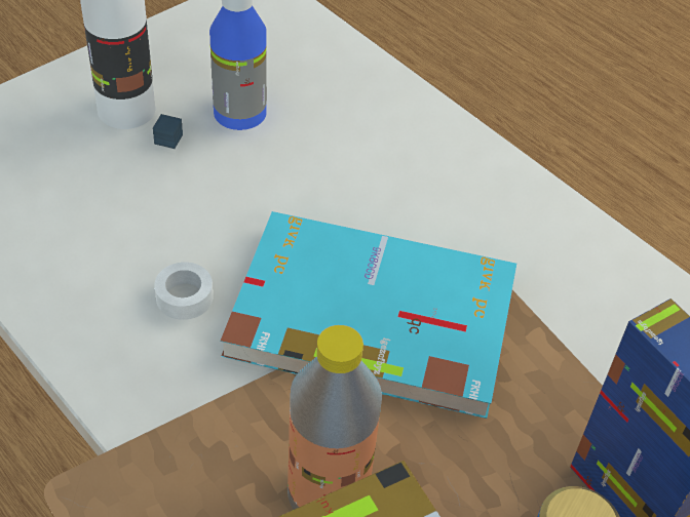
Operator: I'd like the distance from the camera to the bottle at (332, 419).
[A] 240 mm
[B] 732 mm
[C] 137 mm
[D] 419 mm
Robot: [B] 732 mm
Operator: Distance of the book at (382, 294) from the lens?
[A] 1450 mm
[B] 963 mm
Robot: [B] 963 mm
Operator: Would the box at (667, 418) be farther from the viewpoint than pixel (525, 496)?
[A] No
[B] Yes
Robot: [A] No
